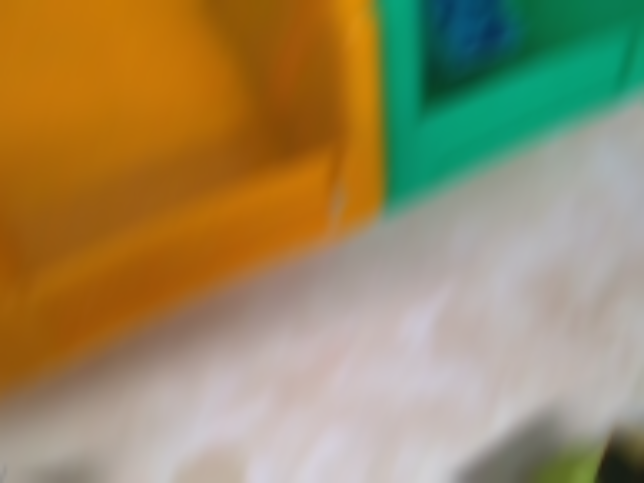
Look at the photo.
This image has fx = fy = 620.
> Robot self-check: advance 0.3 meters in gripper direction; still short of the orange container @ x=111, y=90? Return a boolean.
false
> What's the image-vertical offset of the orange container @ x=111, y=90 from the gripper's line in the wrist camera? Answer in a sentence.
Move 0.023 meters up.
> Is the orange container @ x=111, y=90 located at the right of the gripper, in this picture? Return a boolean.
false
